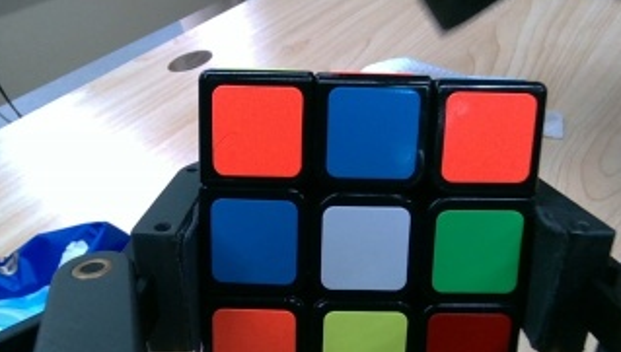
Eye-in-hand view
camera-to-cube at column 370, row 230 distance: 79 millimeters
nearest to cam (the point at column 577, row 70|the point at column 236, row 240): the point at column 236, row 240
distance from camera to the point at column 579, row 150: 240 millimeters
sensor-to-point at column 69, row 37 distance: 1418 millimeters
